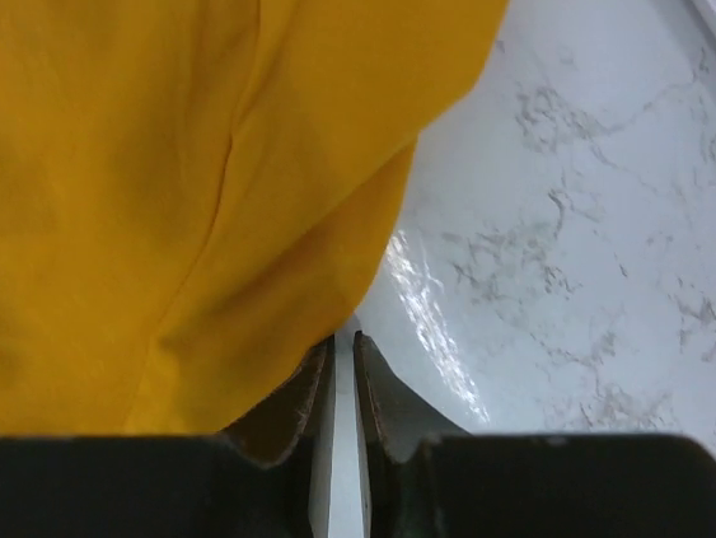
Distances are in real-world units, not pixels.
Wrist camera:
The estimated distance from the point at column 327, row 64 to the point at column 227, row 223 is 50mm.
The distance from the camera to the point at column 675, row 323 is 167mm.
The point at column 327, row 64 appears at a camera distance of 131mm.
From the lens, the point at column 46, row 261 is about 134mm away.
